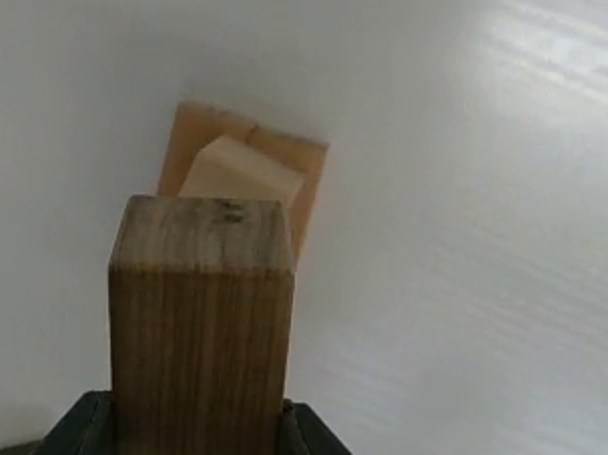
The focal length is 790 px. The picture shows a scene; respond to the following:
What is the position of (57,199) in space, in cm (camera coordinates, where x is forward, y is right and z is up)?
(27.6, -8.8, 1.0)

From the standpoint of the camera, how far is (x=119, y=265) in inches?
4.70

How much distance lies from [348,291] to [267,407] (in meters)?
0.141

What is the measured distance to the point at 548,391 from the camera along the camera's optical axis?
27.0 cm

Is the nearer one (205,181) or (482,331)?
(205,181)

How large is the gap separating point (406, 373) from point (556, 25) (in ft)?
0.392

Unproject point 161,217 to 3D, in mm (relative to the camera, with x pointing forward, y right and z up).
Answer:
(135, -25, 2)

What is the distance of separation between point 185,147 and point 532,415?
0.484 ft

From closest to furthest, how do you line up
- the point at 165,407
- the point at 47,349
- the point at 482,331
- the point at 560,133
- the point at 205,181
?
the point at 165,407 < the point at 205,181 < the point at 560,133 < the point at 482,331 < the point at 47,349

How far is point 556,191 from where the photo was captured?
25.2 centimetres

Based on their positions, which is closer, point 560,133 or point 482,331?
point 560,133

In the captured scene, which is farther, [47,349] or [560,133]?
[47,349]

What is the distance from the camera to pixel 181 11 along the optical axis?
0.252 m

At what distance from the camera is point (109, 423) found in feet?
0.397

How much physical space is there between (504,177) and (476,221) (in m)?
0.016

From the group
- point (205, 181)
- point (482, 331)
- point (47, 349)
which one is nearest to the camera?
point (205, 181)

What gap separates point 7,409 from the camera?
0.304 meters

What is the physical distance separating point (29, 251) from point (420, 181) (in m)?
0.142

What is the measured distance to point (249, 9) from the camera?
9.82 inches

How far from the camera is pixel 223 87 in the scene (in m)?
0.257

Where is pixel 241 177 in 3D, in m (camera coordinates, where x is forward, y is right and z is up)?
(0.225, -0.018, 0.014)

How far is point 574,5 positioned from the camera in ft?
0.781

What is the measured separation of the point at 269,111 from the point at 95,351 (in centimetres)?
11.3
